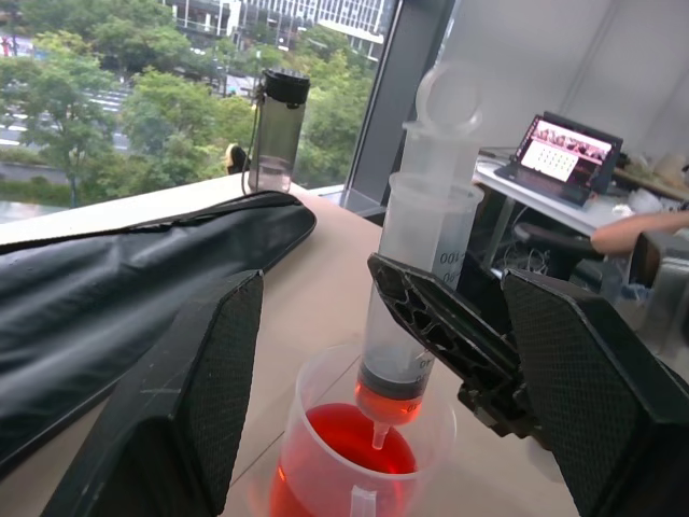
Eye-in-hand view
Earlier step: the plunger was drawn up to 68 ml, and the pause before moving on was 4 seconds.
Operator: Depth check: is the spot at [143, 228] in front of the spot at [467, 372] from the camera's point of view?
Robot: no
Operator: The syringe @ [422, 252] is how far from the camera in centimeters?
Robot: ~16.9 cm
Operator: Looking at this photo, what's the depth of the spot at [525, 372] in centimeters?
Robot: ~9.5 cm
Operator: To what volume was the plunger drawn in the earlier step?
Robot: The plunger was drawn up to 68 ml.
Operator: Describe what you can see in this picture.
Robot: A large syringe with some red liquid in it is held over a clear plastic cup of red liquid on a table, with black gripper fingers in the foreground, a bottle by a window, and a laptop in the background.
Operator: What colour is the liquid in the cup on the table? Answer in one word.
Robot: Red
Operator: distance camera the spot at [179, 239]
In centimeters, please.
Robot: ~41.1 cm
